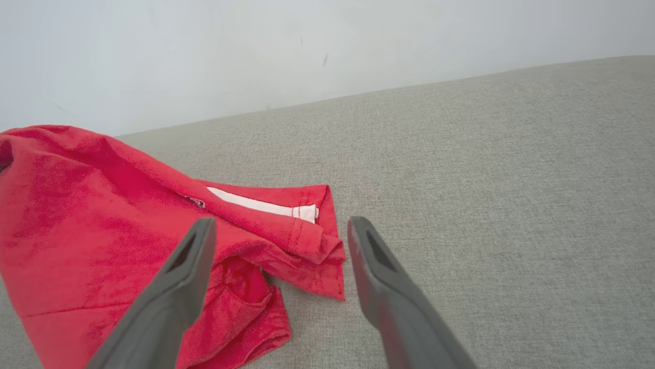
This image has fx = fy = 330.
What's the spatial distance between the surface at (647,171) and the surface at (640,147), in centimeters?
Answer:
2.9 centimeters
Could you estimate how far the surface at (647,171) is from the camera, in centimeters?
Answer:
24.2 centimeters
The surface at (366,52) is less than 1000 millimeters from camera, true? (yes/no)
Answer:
yes
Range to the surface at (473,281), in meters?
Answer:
0.198 meters
